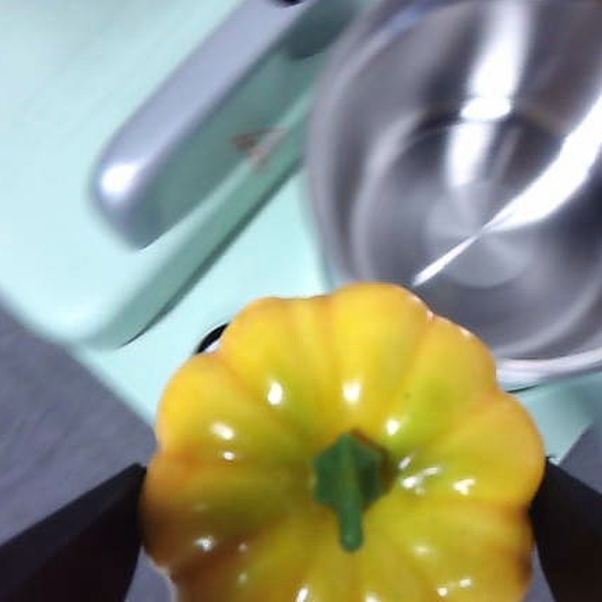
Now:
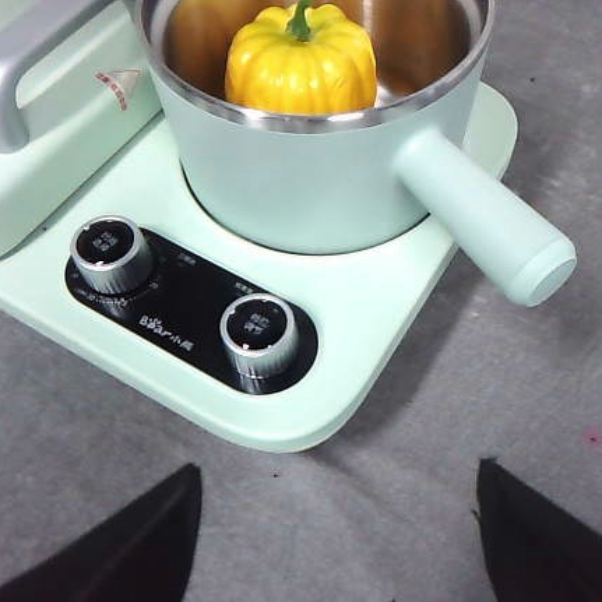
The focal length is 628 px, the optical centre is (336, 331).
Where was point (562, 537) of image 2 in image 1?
on the gripper
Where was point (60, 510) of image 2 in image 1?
hidden
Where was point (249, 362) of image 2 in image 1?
hidden
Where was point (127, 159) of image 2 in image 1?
[258, 224]
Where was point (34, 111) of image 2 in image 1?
[161, 190]
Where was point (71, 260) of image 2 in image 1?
hidden
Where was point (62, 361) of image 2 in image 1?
hidden
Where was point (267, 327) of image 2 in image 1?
hidden
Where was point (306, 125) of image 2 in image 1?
hidden
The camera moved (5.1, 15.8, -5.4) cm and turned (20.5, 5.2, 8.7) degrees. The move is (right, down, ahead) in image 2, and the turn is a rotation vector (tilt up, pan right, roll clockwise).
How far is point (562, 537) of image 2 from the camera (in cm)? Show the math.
Match in image 1: it moves with the camera, so can't triangulate
Depth ≈ 9.0 cm
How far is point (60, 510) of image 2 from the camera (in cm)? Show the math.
Match in image 1: hidden, so can't triangulate
Depth ≈ 30.7 cm
